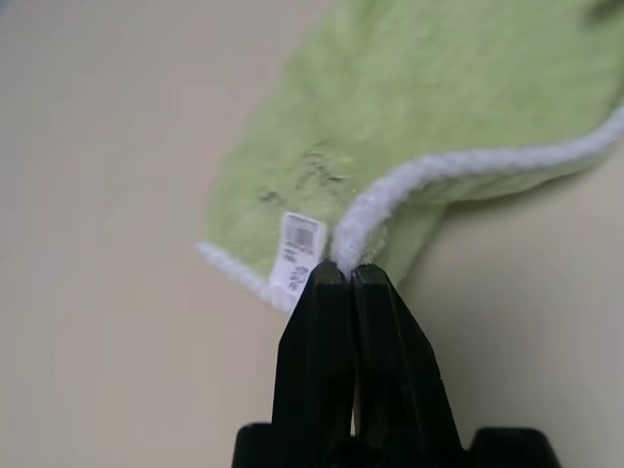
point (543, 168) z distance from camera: 0.16 meters
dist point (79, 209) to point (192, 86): 0.15 meters
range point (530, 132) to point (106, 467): 0.29 meters
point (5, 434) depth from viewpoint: 0.30 meters
